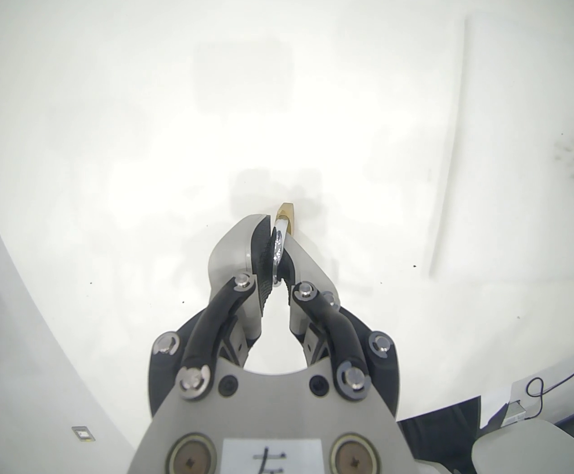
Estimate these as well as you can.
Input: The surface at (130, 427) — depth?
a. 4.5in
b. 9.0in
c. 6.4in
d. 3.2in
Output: b.
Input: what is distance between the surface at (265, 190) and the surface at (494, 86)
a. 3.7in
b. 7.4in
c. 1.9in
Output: b.
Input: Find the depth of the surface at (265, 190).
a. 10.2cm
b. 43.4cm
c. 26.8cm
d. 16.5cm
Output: d.
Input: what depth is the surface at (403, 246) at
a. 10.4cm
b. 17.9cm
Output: b.
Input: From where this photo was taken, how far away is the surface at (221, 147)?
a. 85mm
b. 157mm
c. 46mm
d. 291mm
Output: b.
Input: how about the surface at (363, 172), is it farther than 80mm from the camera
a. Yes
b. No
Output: a.
